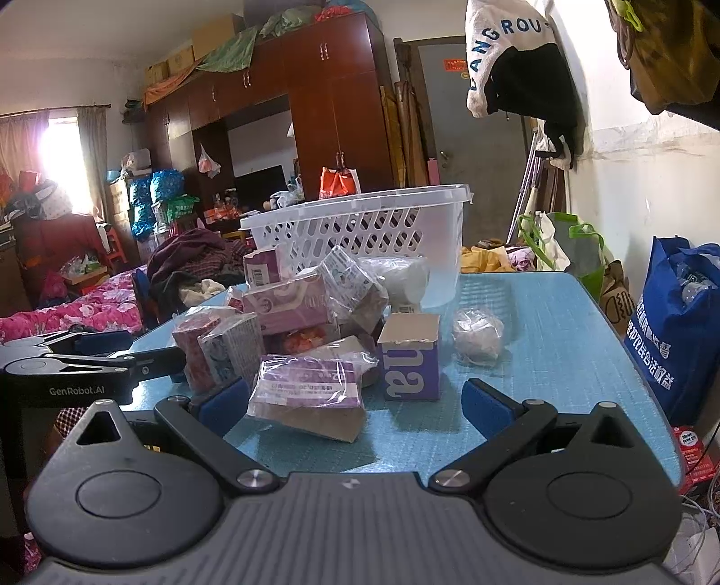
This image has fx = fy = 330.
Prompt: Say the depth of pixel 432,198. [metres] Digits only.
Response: 0.301

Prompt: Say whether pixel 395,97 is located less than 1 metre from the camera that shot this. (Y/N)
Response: N

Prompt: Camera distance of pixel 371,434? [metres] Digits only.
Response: 0.194

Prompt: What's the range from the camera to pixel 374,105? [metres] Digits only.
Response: 2.229

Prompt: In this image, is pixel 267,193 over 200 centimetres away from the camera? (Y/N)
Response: Y

